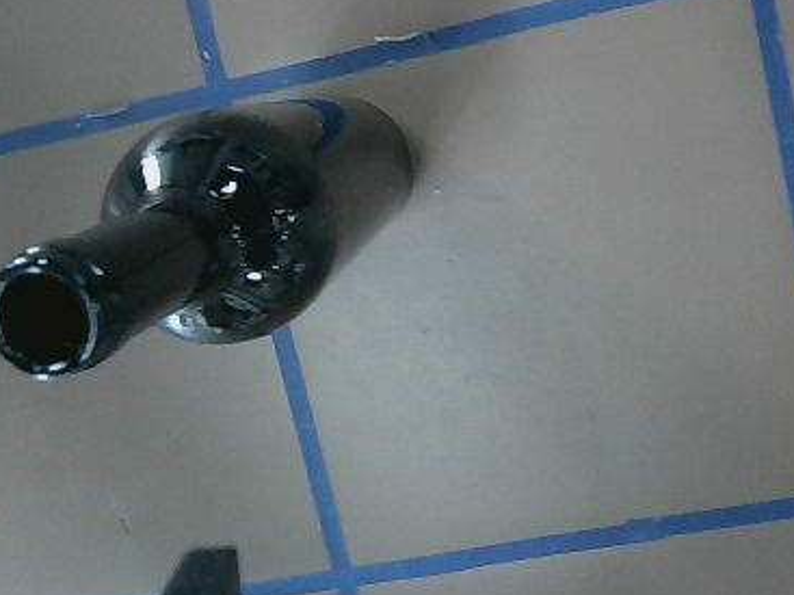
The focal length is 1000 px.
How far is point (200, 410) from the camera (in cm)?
47.8
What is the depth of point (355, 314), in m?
0.46
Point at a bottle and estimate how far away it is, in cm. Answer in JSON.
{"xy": [232, 213], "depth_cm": 28.0}
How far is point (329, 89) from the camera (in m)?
0.45
